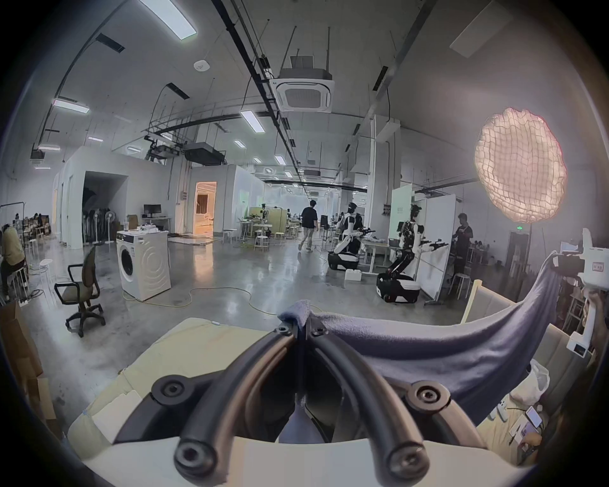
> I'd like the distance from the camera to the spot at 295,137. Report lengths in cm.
725.0
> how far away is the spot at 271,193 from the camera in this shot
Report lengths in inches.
293.1
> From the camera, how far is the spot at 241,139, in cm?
667.3
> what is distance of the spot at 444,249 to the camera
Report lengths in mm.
2313
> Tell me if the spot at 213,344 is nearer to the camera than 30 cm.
Nope
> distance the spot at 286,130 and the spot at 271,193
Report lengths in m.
2.930
